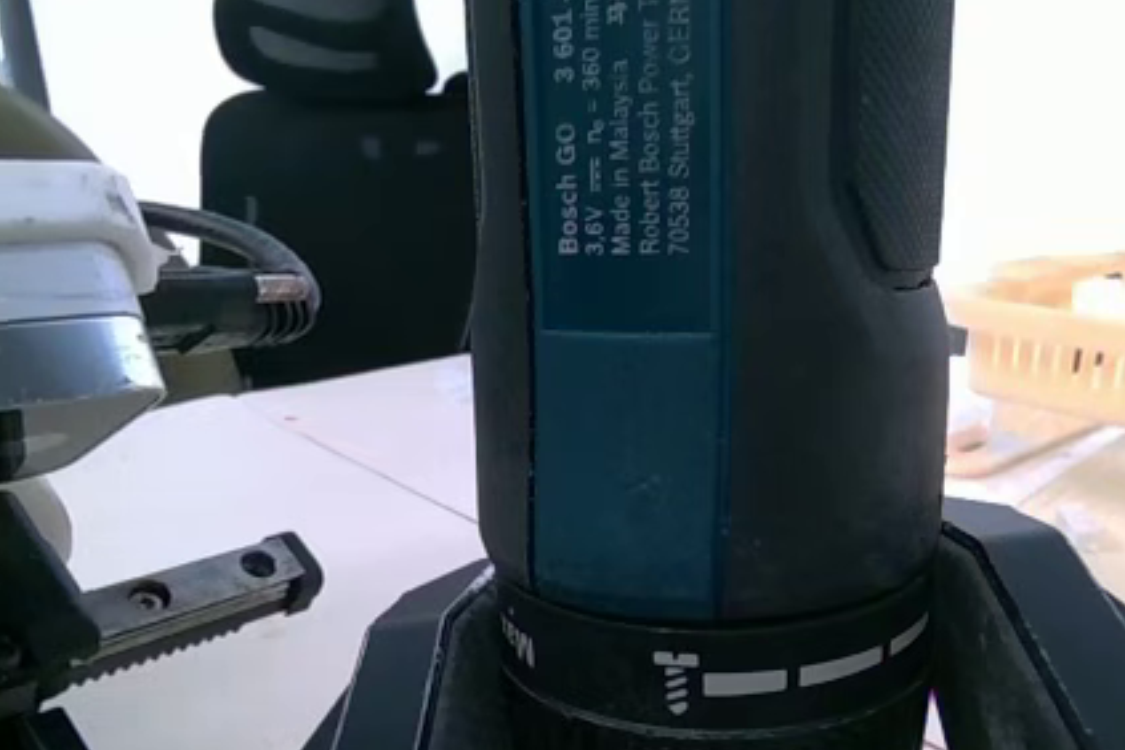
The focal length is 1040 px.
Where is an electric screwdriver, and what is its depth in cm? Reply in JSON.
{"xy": [714, 57], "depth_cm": 6.4}
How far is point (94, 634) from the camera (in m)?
0.141
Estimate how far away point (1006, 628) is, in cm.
7.1
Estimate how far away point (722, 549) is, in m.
0.072
